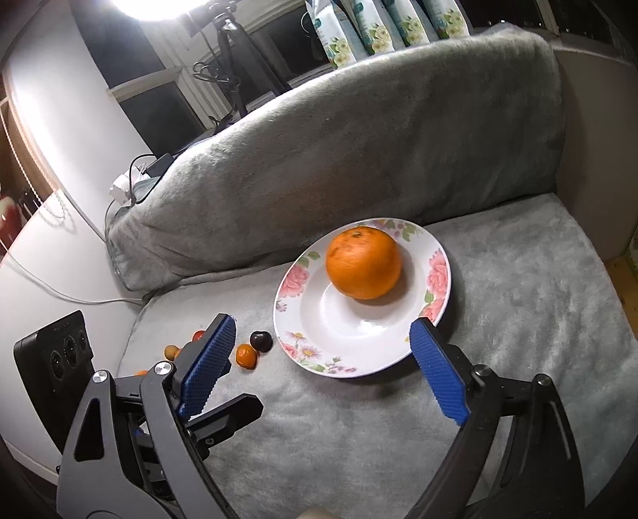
> So how far away from us is the point at (167, 202) in this picture? (Unit: mm)
295
> Going by depth from the camera, is the point at (286, 275) the nearer one relative to the point at (424, 137)? Return a boolean.
false
> How far is the point at (353, 213) from where the picture was taken? (Unit: mm)
282
